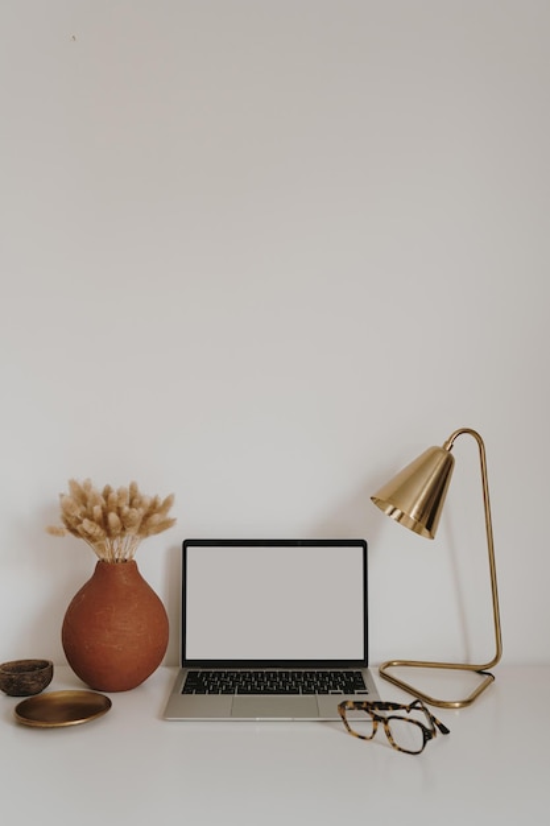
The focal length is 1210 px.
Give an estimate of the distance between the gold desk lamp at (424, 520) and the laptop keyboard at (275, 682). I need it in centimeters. 32.0 cm
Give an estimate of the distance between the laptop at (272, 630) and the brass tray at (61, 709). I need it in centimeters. 34.5 cm
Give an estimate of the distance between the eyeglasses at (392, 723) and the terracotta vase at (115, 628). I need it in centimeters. 41.6 cm
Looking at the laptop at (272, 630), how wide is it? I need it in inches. 12.2 in
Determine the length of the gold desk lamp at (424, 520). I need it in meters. 0.379 m
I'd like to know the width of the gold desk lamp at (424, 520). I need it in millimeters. 162 mm
